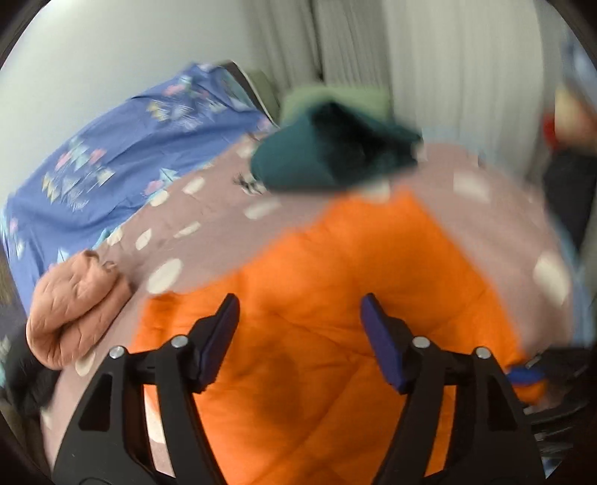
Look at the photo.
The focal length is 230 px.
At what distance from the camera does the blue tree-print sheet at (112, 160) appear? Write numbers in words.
Six hundred seventy millimetres.
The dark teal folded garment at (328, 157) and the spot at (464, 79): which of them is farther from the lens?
The spot at (464, 79).
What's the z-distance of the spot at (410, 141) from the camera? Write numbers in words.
Three hundred sixty millimetres.
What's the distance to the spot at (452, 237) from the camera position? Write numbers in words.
Two hundred thirty-nine millimetres.
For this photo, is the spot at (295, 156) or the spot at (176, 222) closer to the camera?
The spot at (295, 156).
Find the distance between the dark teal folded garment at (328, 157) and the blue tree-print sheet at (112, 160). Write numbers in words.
Nine hundred twenty millimetres.
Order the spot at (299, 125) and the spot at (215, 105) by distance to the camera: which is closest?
The spot at (299, 125).
